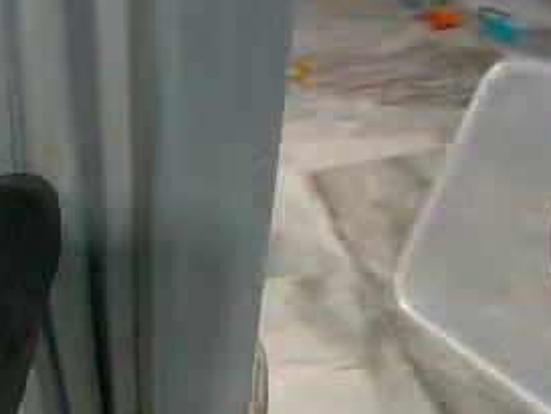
Operator: What's nearer the camera in this picture, the surface at (392, 352) or the surface at (128, 166)? Format: JSON
Robot: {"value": "surface at (128, 166)"}
Operator: Depth estimate for the surface at (410, 398), please. Give it in inches. Format: JSON
Robot: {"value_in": 41.1}
Operator: Can you tell if the surface at (41, 245) is closer to the camera than the surface at (77, 215)? Format: JSON
Robot: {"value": true}
Operator: Depth to the surface at (245, 128), please. Give it in inches. Format: JSON
Robot: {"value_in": 4.4}
Operator: Please estimate how far the surface at (77, 215) lies from the surface at (392, 352). Give it in inches. Format: JSON
Robot: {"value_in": 39.3}
Operator: If I'm looking through this camera, how far away is the surface at (184, 33)? Give it in inches. Format: JSON
Robot: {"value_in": 3.7}
